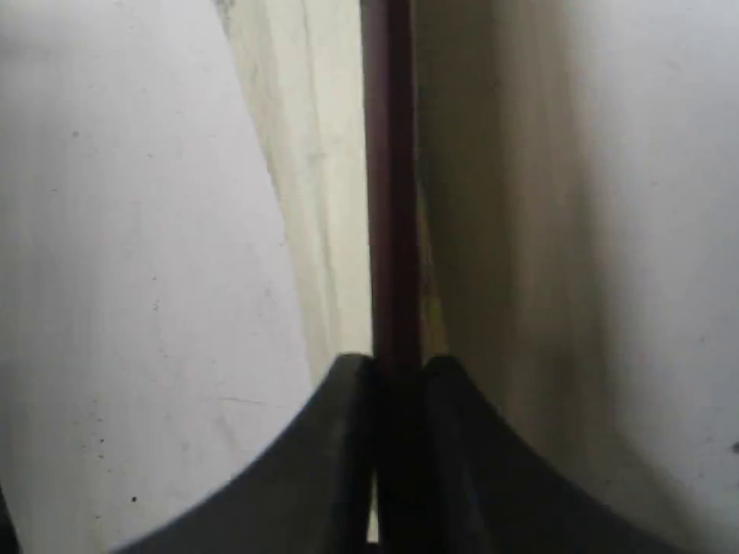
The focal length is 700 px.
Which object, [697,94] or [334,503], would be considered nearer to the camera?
[334,503]

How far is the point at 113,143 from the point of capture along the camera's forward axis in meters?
0.36

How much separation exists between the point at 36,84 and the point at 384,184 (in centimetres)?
44.8

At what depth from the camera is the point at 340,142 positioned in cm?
19.0

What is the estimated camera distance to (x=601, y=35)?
12.3cm

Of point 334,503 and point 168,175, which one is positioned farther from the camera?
point 168,175

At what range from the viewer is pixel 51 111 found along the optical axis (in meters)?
0.45

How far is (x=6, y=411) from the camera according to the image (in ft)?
1.99

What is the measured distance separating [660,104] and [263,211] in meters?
0.14

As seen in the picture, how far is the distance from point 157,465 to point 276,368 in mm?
127

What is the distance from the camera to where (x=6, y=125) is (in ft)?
1.87

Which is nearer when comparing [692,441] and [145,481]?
[692,441]

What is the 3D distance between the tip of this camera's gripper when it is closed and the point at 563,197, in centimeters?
5.1

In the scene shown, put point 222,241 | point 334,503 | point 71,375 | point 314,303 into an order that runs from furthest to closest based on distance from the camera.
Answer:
point 71,375, point 222,241, point 314,303, point 334,503

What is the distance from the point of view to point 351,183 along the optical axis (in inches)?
7.34

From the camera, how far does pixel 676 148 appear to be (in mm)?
113

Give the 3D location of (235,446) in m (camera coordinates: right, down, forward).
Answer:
(-0.048, 0.061, 0.260)

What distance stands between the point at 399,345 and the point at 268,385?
13.2 centimetres

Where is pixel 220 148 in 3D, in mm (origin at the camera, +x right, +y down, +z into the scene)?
(-54, -47, 256)

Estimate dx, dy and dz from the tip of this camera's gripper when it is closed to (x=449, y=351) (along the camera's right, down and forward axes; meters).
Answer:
(0.013, -0.006, 0.040)

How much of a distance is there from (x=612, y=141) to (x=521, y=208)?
2.4 cm

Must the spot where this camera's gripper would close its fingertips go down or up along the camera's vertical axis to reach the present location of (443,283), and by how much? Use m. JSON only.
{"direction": "up", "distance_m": 0.021}

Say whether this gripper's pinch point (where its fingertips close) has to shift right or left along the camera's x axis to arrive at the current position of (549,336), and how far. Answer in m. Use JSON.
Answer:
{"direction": "right", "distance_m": 0.030}

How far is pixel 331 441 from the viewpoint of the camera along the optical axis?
0.09 m

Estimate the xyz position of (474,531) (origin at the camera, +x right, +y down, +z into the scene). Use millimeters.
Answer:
(10, 24, 68)

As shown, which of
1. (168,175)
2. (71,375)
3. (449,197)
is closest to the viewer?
(449,197)

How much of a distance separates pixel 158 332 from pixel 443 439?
0.25 meters
